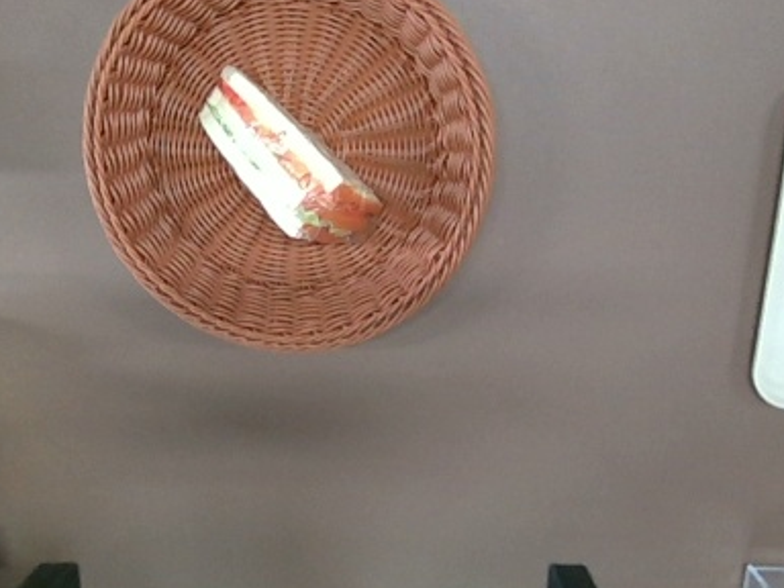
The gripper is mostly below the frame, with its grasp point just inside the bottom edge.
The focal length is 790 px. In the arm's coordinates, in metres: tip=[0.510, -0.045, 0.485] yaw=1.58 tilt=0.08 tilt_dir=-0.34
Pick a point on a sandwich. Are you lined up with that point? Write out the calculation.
Sandwich: at (288, 156)
Spot straight below the gripper: (377, 244)
Gap right in the image ≈ -0.054 m
Gap up in the image ≈ 0.072 m
Image right, in the arm's axes = (cos(yaw), sin(yaw)) = (cos(1.58), sin(1.58)) = (-0.009, 1.000)
Image up, in the arm's axes = (-sin(yaw), cos(yaw)) = (-1.000, -0.009)
Move = gap right × image right + gap up × image up = -0.054 × (-0.009, 1.000) + 0.072 × (-1.000, -0.009) = (-0.072, -0.055) m
Goal = tip + move = (0.510, -0.045) + (-0.072, -0.055) = (0.438, -0.100) m
Distance to move = √((-0.072)² + (-0.055)²) = 0.091 m
Lined up (within 0.02 m)? 0.091 ≥ 0.02, so no
